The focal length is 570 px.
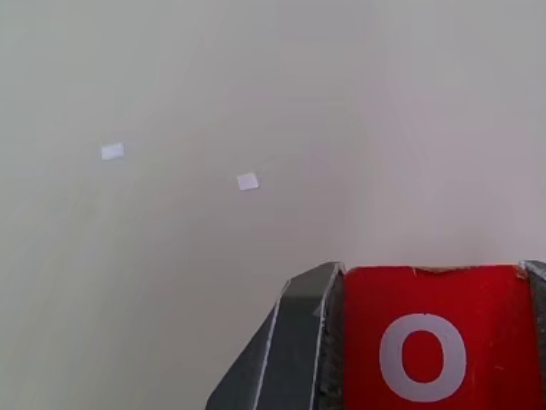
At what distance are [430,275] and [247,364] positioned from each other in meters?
0.04

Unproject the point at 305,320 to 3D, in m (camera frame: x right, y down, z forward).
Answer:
(0.005, 0.016, 0.077)

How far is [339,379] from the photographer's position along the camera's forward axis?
8.6 centimetres

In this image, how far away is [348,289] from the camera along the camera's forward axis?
3.84 inches

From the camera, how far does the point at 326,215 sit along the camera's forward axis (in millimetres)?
118

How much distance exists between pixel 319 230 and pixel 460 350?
3.9 cm

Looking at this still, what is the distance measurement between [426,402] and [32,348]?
0.257 feet

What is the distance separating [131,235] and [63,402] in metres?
0.04

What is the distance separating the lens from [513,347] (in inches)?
3.35

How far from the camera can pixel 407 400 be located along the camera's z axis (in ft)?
0.28

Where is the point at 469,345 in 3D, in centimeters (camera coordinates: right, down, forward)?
(3.2, 2.3, 8.7)

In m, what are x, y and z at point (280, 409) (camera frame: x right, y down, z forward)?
(0.001, 0.023, 0.063)

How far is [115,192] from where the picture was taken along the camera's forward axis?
0.14 meters

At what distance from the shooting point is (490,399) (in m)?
0.08

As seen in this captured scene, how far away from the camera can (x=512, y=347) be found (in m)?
0.09

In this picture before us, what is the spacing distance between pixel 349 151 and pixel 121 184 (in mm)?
53

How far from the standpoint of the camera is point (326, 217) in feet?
0.39
